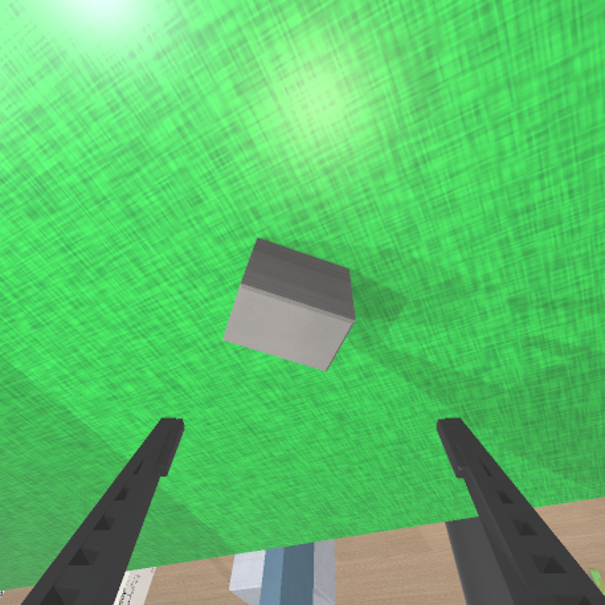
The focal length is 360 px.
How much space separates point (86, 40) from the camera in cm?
12.6

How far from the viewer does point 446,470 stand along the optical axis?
0.880 feet

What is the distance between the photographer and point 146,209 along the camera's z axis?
0.16 m

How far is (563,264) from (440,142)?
0.09 meters

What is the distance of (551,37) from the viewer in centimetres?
12.1

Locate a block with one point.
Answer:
(291,306)

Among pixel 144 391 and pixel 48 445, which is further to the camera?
pixel 48 445

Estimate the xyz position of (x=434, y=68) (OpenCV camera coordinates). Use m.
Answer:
(0.048, -0.085, 0.127)

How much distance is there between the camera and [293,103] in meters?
0.14

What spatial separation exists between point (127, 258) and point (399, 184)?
135mm

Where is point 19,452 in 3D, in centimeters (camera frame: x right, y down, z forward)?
(-22.6, 11.8, 28.6)

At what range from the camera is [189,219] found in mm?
165

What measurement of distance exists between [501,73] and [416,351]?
0.13m

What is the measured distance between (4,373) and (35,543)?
0.881 ft

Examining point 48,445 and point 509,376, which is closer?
point 509,376

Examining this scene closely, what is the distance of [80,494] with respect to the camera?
1.046 ft

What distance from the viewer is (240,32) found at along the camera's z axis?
0.12 metres
